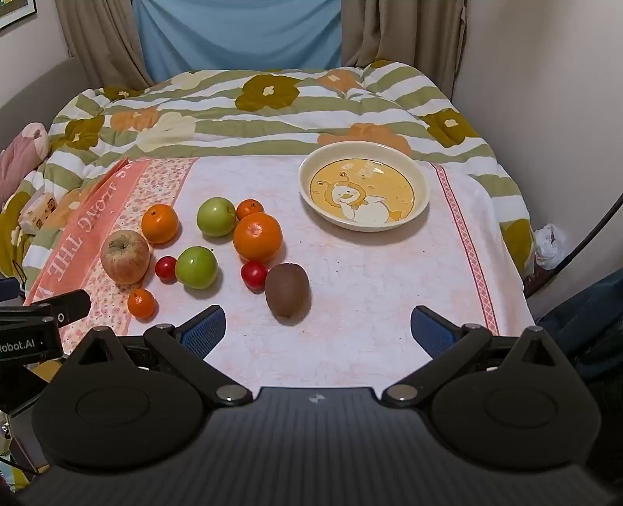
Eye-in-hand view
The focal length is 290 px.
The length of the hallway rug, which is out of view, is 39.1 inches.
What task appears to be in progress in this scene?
Sorting or picking up fruit

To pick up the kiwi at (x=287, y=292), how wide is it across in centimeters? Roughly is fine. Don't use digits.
Five centimetres.

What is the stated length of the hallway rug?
39.1 inches

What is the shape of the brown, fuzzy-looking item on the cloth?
Oval

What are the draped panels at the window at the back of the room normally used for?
Blocking light and providing privacy

